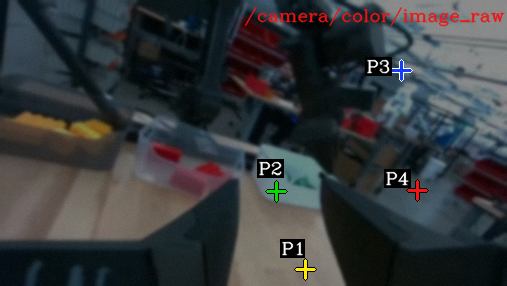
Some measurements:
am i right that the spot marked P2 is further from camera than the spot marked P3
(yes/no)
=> no
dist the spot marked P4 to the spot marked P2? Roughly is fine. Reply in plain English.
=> 524 cm
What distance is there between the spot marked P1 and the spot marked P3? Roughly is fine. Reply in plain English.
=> Somewhere around 555 cm.
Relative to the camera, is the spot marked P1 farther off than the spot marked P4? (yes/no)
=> no
